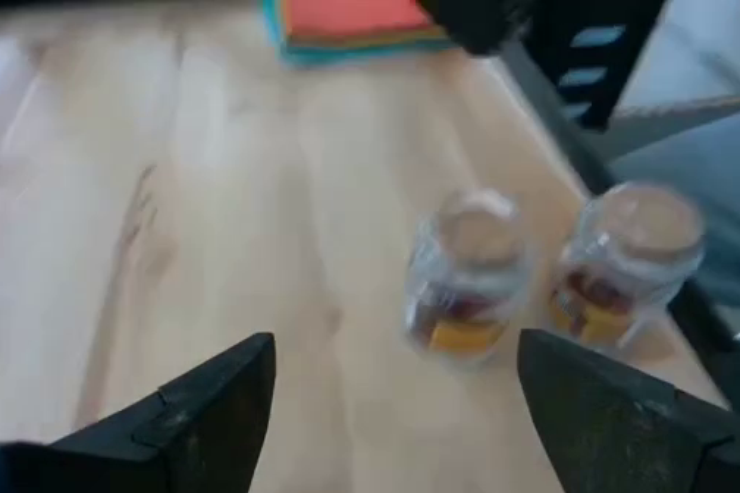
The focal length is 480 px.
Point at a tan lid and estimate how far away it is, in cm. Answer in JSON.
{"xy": [646, 217], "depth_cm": 15.4}
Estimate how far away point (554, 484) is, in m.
0.16
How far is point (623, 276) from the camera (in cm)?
15.5
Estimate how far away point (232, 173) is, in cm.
26.3
